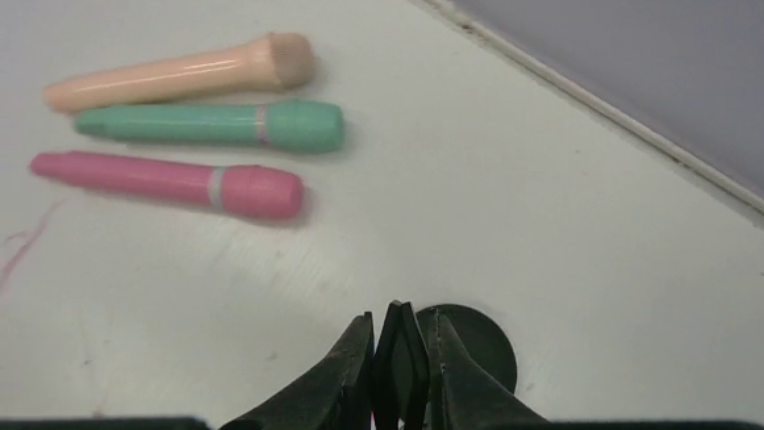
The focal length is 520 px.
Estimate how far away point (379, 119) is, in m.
0.478
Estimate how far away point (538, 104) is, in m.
0.485
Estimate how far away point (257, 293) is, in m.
0.451
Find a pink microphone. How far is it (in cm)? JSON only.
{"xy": [243, 190], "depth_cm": 42.2}
